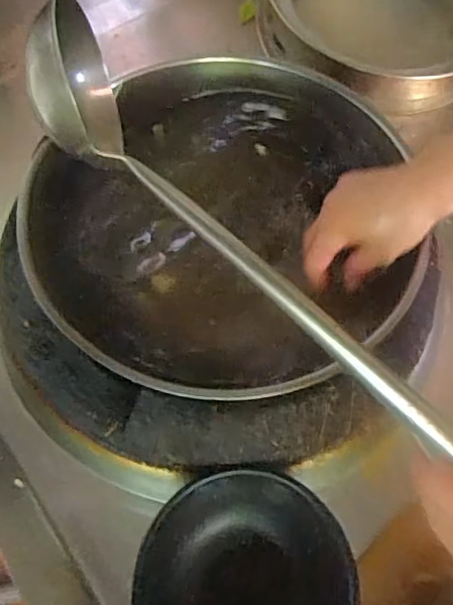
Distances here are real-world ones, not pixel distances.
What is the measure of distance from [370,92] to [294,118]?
0.588ft

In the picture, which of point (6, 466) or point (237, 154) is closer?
point (6, 466)

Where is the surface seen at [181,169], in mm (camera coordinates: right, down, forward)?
(-45, -132, 552)

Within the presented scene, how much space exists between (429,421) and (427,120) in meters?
0.460

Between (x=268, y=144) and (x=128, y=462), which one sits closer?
(x=128, y=462)

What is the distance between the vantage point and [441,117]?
2.203 ft

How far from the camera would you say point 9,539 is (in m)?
0.454

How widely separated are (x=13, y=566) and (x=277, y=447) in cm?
21.0

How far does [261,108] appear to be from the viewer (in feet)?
1.806

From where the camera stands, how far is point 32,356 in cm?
47.2

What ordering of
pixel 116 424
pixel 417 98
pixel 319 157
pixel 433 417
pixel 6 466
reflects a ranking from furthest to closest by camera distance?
pixel 417 98 > pixel 319 157 > pixel 6 466 > pixel 116 424 > pixel 433 417

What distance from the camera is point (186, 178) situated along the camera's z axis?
0.552m

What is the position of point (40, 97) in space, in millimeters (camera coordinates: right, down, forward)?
(-112, -124, 334)

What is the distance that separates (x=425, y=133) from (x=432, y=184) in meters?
0.327

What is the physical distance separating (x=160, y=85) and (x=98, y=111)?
0.158 m

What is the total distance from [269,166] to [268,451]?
10.63 inches

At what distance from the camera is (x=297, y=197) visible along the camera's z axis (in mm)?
552

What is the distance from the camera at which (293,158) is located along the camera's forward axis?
21.83 inches

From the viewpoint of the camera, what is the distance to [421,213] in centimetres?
39.7

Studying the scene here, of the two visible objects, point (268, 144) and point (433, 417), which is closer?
point (433, 417)

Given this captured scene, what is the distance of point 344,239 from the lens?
439 mm

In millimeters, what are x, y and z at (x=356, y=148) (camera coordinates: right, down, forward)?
(127, -151, 539)

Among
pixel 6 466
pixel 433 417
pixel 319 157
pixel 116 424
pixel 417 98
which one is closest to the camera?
pixel 433 417
